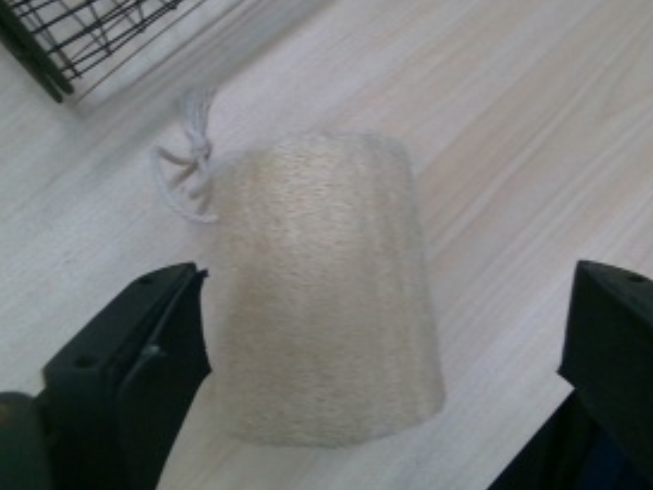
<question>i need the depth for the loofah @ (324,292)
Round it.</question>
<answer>13 centimeters</answer>
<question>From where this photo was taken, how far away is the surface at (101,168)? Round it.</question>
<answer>18 centimeters</answer>
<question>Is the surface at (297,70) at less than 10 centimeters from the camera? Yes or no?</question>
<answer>no</answer>
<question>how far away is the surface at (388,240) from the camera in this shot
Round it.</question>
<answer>13 centimeters</answer>
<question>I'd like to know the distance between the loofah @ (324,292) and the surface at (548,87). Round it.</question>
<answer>15 centimeters</answer>
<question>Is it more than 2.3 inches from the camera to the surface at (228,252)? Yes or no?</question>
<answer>yes</answer>
